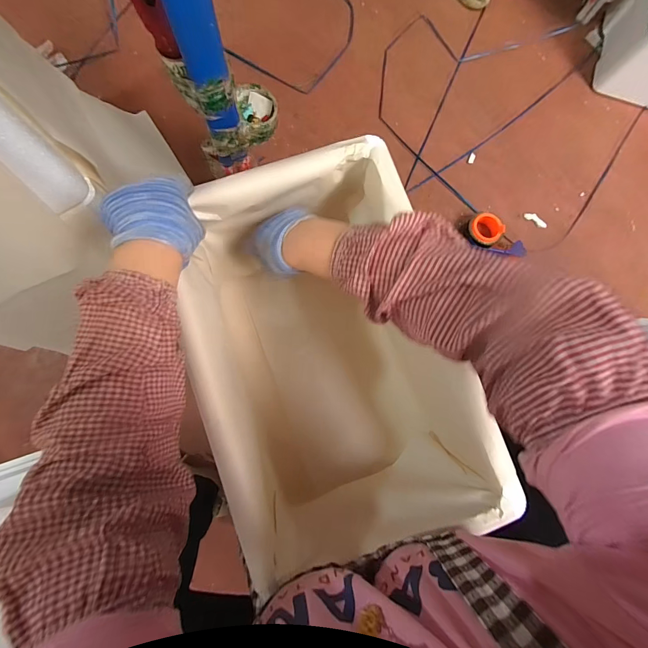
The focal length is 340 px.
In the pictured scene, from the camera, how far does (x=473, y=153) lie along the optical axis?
992mm

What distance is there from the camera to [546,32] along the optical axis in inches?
42.91

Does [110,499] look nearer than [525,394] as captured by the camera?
No

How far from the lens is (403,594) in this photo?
0.259 metres

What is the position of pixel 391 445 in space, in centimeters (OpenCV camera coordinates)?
(9.8, 17.7, 49.1)

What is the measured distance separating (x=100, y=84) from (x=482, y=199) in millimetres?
1107

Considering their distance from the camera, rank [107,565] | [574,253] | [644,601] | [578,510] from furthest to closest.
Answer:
[574,253]
[107,565]
[578,510]
[644,601]

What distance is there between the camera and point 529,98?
1056 millimetres

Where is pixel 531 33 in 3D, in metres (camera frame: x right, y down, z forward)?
(0.668, -0.933, 1.084)

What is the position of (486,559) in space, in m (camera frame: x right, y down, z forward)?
(0.120, 0.173, 0.248)

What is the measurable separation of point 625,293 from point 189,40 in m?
1.251

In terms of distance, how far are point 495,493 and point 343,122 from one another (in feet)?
3.186

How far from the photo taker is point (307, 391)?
52.4 centimetres

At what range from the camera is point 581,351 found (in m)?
0.200

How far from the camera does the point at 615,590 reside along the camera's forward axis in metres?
0.159

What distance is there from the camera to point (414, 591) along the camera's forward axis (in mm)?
249

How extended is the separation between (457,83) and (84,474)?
4.267 ft

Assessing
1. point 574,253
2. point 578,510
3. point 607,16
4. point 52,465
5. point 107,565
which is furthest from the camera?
point 607,16

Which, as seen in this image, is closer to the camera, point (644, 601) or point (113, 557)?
point (644, 601)

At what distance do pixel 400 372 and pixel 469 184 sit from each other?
2.432ft

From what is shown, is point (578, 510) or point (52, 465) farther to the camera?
point (52, 465)

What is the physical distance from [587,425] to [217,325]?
350 mm

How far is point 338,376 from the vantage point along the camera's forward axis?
52.8cm
